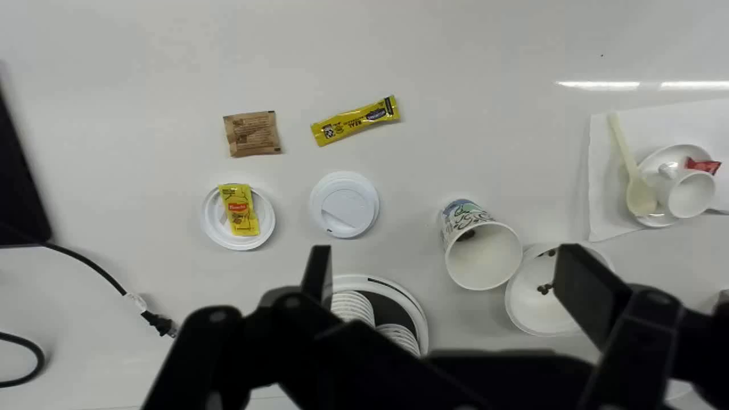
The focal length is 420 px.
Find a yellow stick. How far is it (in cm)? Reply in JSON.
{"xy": [356, 121], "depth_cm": 51.5}
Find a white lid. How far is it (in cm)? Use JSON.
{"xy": [345, 205], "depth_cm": 53.7}
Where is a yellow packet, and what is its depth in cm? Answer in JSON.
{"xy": [240, 210], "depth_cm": 53.8}
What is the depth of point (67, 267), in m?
0.57
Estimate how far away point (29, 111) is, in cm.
49.2
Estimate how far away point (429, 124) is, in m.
0.53
